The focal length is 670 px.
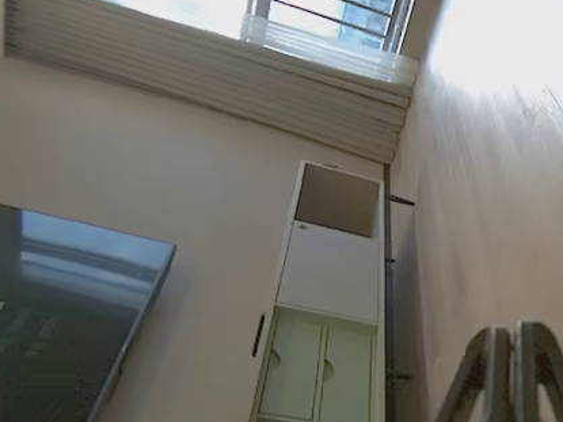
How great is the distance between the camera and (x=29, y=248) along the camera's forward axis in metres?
2.58

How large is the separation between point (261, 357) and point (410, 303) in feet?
2.45

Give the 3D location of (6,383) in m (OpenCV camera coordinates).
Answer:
(-0.707, 0.467, 2.096)

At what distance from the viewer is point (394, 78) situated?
3.54 meters

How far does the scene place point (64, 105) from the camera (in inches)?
143.51

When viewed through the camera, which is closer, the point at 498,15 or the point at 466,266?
the point at 466,266

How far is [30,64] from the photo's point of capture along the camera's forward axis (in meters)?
3.90

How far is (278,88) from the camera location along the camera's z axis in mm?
3658

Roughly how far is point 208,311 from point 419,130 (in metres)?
1.27

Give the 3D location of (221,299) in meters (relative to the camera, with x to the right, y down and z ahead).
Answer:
(-0.201, 0.322, 2.613)

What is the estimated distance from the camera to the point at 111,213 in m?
2.97

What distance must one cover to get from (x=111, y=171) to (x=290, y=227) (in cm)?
119.9

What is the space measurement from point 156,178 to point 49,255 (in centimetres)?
77.5

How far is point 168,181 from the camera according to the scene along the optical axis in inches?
127.93

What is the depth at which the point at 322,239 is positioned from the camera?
7.402 feet

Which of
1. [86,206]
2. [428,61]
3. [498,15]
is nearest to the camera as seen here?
[498,15]

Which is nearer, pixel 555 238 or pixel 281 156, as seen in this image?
pixel 555 238

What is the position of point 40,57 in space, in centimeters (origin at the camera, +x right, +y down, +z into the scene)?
(-112.9, -74.8, 385.3)

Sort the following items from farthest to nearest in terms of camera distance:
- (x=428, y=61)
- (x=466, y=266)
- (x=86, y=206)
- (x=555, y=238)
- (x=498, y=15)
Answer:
(x=428, y=61) > (x=86, y=206) > (x=498, y=15) > (x=466, y=266) > (x=555, y=238)

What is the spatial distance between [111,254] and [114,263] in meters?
0.05

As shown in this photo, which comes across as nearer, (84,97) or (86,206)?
(86,206)

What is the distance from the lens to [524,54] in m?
1.70

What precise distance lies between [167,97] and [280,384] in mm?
2403
